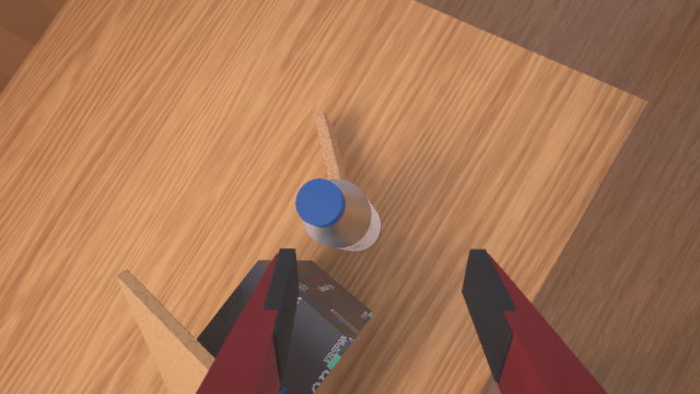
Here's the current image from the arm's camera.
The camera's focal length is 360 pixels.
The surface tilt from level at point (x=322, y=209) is 0 deg.
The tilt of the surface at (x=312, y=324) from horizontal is 0 deg.
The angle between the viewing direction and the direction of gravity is 14 deg.
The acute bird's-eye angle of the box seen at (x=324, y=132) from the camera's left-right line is 76 deg.
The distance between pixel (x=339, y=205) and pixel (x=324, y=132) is 16 centimetres.
